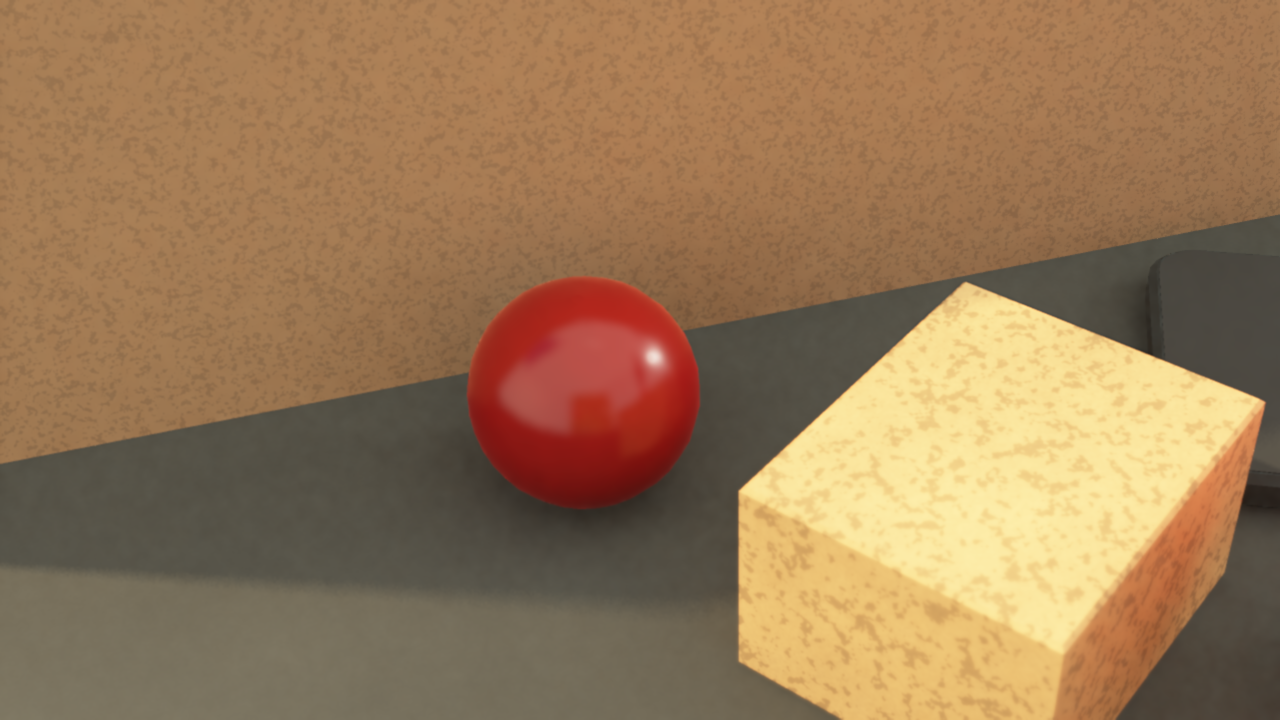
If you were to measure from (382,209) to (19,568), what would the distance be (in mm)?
94

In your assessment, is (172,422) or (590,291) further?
(172,422)

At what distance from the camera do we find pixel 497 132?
33.6cm

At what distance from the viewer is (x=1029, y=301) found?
38.1cm

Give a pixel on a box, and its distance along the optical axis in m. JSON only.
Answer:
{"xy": [992, 523], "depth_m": 0.270}

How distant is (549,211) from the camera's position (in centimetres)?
35.0

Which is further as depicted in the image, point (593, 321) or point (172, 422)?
point (172, 422)

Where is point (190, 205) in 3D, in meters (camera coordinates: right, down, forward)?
(-0.083, -0.028, 0.328)

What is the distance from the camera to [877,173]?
1.200 feet

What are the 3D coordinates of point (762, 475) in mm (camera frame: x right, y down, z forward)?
(19, 18, 280)

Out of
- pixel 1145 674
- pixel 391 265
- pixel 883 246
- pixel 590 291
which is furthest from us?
pixel 883 246

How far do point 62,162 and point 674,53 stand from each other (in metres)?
0.113

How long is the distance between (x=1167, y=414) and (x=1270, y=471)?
0.159 feet

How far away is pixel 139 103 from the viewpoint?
313 millimetres

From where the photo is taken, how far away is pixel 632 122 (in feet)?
1.124

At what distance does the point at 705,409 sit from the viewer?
14.05 inches

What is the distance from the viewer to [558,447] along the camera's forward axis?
1.017 ft

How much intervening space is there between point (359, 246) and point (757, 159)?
0.264 ft
